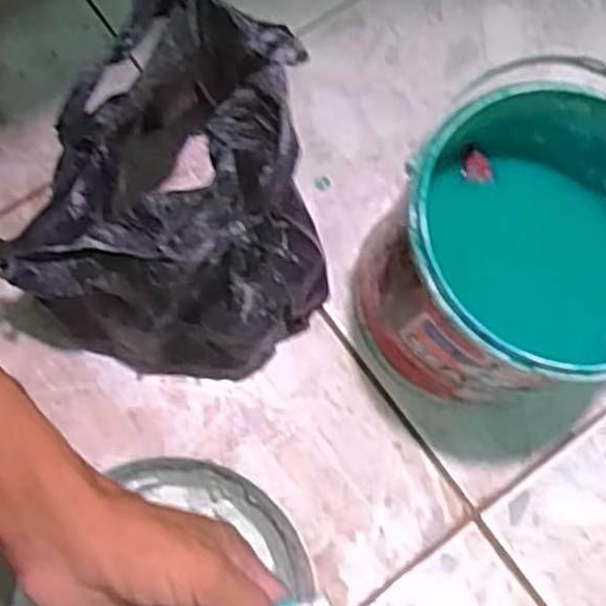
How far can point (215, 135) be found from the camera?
463mm

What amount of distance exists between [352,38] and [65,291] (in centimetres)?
36.2

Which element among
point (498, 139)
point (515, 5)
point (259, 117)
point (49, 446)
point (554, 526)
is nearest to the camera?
point (49, 446)

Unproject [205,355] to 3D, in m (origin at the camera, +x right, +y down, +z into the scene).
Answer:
(-0.072, 0.038, 0.588)

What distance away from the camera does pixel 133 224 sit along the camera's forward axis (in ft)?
1.587

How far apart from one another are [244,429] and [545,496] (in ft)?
0.761

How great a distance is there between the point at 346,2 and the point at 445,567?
0.484 meters

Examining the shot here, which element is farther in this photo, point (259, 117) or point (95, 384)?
point (95, 384)

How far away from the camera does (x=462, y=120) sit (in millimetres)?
508

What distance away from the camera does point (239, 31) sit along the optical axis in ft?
1.697

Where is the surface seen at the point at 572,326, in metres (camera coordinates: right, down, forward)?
(0.187, 0.015, 0.596)

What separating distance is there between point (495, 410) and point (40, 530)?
414mm

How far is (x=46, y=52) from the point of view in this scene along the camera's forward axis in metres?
0.671

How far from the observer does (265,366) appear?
0.638 m

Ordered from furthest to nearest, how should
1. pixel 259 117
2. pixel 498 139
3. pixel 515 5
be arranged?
pixel 515 5 > pixel 498 139 > pixel 259 117

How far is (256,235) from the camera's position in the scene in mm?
557

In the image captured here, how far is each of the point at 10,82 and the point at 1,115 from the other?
0.097 feet

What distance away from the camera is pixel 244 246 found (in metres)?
0.540

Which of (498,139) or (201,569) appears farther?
(498,139)

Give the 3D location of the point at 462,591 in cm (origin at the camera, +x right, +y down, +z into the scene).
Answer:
(11.3, 20.9, 61.6)

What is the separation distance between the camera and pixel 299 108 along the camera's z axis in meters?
0.701

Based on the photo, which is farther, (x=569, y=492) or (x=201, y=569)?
(x=569, y=492)

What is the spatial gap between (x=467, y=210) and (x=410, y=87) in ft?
0.530
